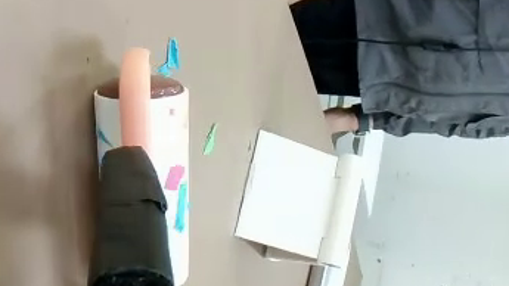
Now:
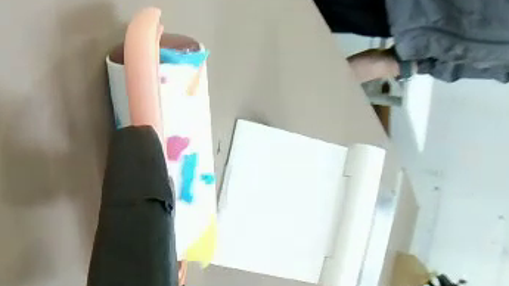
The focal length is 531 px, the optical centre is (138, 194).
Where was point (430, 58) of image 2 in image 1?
[386, 112]
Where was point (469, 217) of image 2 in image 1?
out of view
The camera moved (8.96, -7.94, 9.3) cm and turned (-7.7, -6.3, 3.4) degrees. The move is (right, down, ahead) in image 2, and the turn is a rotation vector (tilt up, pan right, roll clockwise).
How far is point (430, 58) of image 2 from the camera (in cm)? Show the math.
Same point in image 1: (386, 112)
Lens distortion: too large to triangulate
Depth ≈ 63.6 cm
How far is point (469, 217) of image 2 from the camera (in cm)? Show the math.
Same point in image 1: out of view, so can't triangulate
Depth ≈ 341.1 cm
